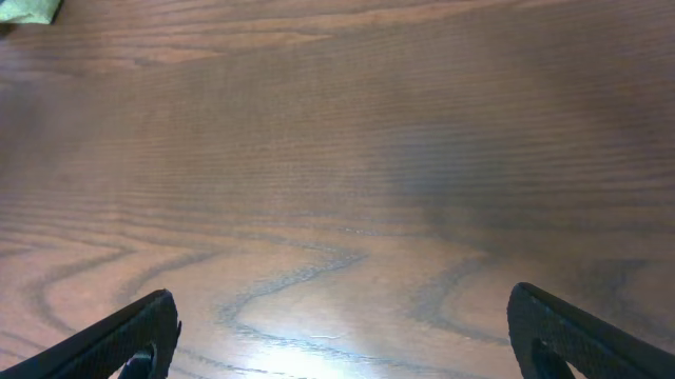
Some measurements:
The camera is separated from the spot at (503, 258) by 206 mm.
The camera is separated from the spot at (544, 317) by 78 mm.
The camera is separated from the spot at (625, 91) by 212 mm.
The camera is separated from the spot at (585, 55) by 224 mm.
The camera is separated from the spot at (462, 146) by 231 mm.
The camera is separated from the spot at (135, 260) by 278 mm.
